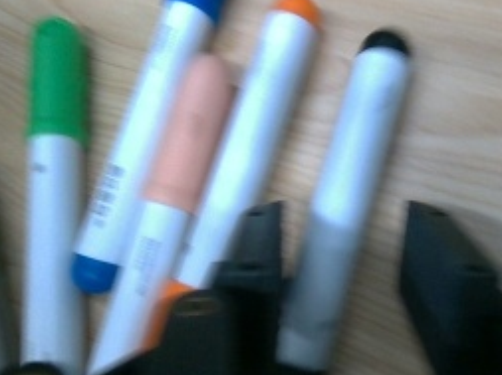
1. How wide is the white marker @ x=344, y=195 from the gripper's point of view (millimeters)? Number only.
14
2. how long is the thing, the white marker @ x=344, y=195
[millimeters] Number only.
88
